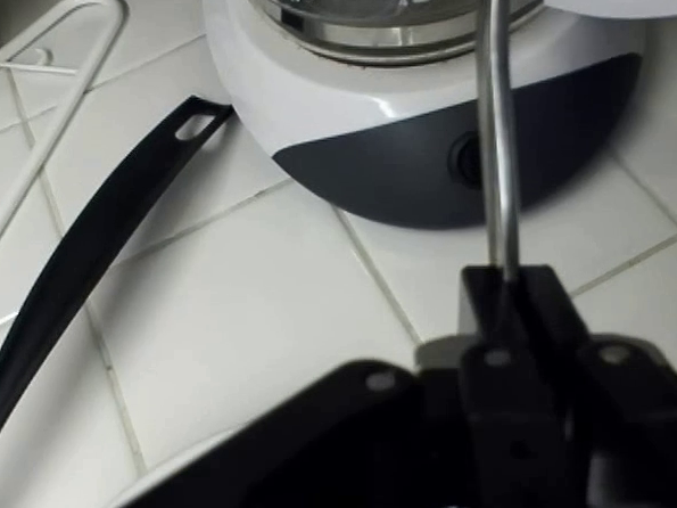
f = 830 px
Q1. Could you work out the distance between the spot at 164,338 and the spot at 122,428?
A. 0.067 m B. 0.038 m C. 0.118 m
A1. B. 0.038 m

Q2. Depth comparison between the spot at 675,350 and the spot at 92,16: which is farther?
A. the spot at 92,16 B. the spot at 675,350
A2. A. the spot at 92,16

Q3. Which lies at the greater depth: the spot at 125,150 or the spot at 351,174?
A. the spot at 351,174 B. the spot at 125,150
A3. B. the spot at 125,150

Q4. Estimate depth: the spot at 422,76.
A. 0.216 m B. 0.150 m C. 0.313 m
A4. C. 0.313 m

Q5. Depth of the spot at 164,338 from the viewer?
A. 0.659 m B. 1.281 m C. 0.339 m D. 0.174 m
A5. C. 0.339 m

Q6. Guess how far the spot at 122,428 is from the lens.
A. 0.322 m B. 0.162 m
A6. A. 0.322 m

Q7. What's the as-the-crow-flies distance from the spot at 422,76 to the spot at 125,150?
A. 0.329 m B. 0.158 m
A7. B. 0.158 m

